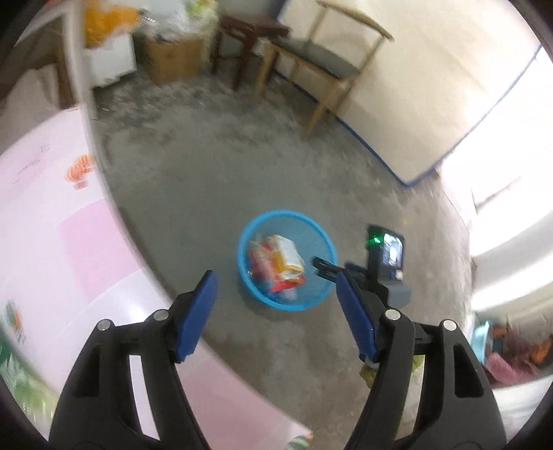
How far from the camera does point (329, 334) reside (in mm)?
651

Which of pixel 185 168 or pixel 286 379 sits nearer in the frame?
pixel 286 379

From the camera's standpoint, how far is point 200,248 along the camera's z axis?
25.96 inches

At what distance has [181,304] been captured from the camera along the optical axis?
0.267 feet

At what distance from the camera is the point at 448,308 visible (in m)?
0.893

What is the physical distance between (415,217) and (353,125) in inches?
27.21

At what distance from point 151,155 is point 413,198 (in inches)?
57.76

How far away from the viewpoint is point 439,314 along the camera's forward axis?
84.8cm

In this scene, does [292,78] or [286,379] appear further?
[292,78]

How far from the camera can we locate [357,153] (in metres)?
1.153

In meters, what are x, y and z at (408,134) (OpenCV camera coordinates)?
(0.756, -0.503, 0.987)

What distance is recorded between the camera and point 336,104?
109.1 centimetres

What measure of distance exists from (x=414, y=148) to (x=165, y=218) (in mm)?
1307

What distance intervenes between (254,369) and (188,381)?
1.653ft

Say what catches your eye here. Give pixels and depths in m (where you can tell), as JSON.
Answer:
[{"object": "box", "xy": [285, 254], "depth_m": 0.589}, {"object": "basket", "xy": [321, 242], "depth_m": 0.563}, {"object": "pink tablecloth", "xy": [52, 249]}]

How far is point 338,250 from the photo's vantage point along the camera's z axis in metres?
0.815

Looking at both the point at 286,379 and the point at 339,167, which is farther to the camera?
the point at 339,167

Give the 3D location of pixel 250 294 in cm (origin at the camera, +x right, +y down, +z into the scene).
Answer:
(-8.6, 22.9, 64.0)
